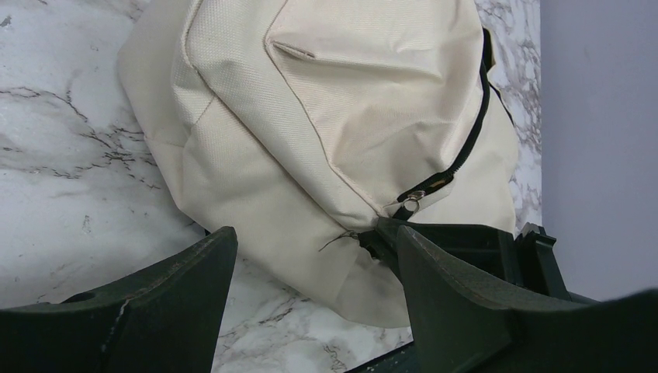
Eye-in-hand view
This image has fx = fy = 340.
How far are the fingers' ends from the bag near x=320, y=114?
About 3.0 inches from the bag near x=320, y=114.
